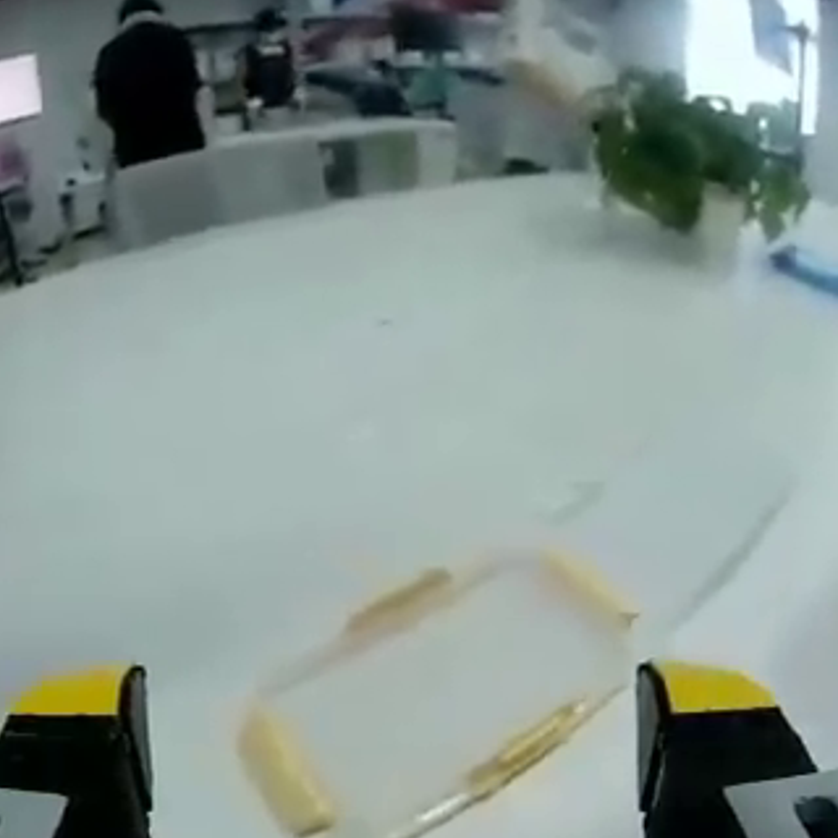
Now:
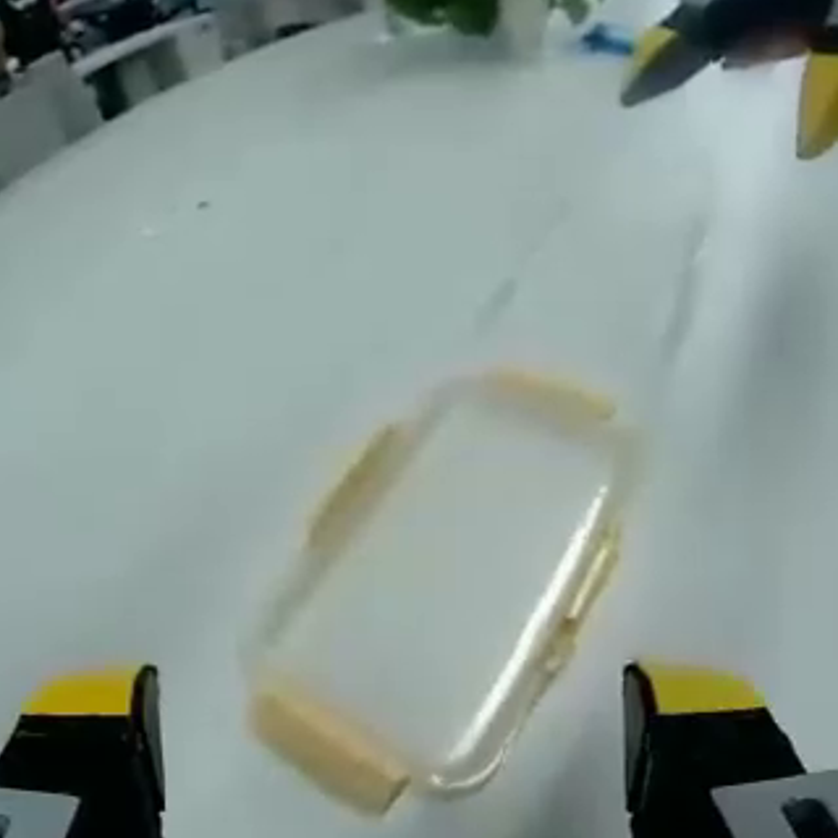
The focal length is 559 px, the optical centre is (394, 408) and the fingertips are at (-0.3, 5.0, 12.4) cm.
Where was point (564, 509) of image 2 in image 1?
[550, 683]
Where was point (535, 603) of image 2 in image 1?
[489, 741]
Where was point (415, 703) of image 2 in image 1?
[364, 773]
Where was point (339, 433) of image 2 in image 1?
[405, 558]
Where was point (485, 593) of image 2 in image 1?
[457, 718]
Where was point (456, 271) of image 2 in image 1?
[562, 458]
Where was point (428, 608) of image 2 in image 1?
[409, 712]
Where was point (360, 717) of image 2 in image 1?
[318, 766]
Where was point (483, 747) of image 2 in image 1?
[399, 822]
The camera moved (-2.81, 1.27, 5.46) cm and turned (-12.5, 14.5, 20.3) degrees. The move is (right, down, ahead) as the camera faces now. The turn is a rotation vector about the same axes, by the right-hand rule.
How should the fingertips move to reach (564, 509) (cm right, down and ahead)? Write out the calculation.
Match in image 1: (550, 683)
Lens distortion: too large to triangulate
Estimated depth ≈ 22.9 cm
Right of the camera ≈ 7.3 cm
Down from the camera ≈ 4.3 cm
From the fingertips = (right, down, depth) - fingertips = (7.3, 4.3, 22.9) - (-0.3, 5.0, 12.4) = (7.6, -0.7, 10.5) cm
Would the fingertips close on that exact spot? no
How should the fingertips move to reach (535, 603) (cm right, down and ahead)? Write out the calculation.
Match in image 1: (489, 741)
Lens distortion: too large to triangulate
Estimated depth ≈ 20.4 cm
Right of the camera ≈ 5.5 cm
Down from the camera ≈ 7.6 cm
From the fingertips = (right, down, depth) - fingertips = (5.5, 7.6, 20.4) - (-0.3, 5.0, 12.4) = (5.8, 2.6, 8.0) cm
Would the fingertips close on that exact spot? no
